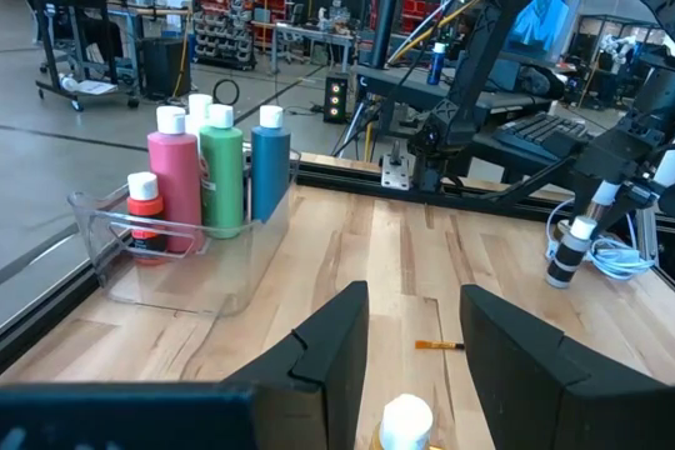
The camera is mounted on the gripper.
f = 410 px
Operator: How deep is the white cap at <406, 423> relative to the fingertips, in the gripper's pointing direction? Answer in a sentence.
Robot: Measured along the approach axis, the fingertips are short of the white cap at <406, 423> by 7.0 centimeters.
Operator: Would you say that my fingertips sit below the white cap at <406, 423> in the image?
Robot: No.
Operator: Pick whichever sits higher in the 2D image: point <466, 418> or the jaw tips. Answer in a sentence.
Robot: The jaw tips are higher in the 2D image.
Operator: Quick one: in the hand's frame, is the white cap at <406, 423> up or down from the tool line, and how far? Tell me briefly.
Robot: You'd move 11.5 centimeters down.
